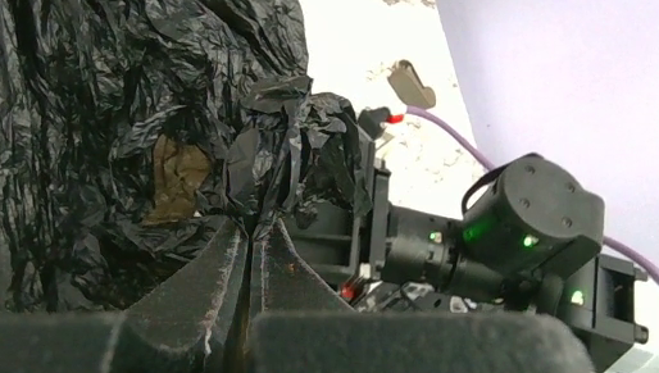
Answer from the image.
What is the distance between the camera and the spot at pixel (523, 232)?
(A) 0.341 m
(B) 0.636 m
A
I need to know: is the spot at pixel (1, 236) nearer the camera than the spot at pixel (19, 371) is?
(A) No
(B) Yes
A
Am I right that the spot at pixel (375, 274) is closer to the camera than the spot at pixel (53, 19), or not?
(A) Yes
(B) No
B
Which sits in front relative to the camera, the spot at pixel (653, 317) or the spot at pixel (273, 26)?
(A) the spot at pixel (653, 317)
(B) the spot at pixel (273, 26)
B
